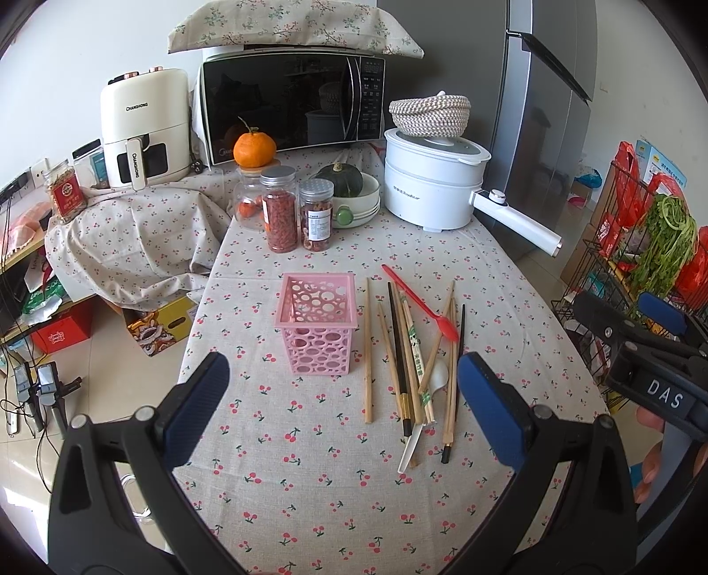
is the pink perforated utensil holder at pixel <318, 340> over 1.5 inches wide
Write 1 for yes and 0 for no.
1

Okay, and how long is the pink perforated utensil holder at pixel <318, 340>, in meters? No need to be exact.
0.12 meters.

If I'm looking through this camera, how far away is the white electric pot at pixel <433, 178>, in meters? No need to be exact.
0.47 meters.

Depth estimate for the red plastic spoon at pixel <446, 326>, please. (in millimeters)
345 millimeters.

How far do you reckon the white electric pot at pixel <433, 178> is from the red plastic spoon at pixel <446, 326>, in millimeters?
282 millimeters.

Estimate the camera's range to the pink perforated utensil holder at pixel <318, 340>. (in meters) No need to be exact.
0.27 meters.

